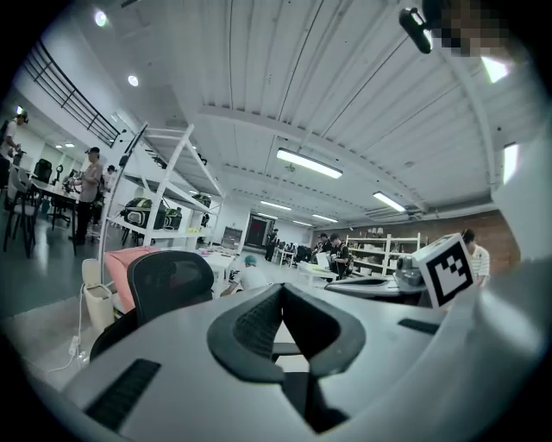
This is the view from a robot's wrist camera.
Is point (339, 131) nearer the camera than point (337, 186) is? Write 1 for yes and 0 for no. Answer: 1
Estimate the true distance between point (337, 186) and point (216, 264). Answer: about 3.30 metres
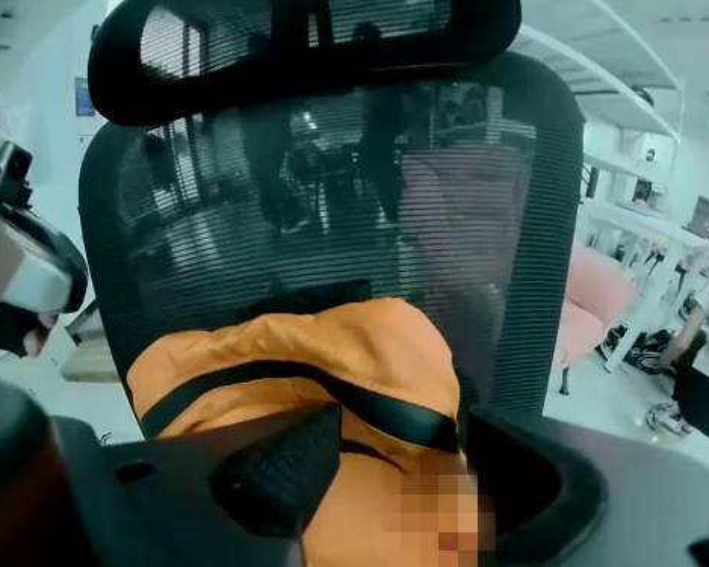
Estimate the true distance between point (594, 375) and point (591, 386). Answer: about 0.08 metres
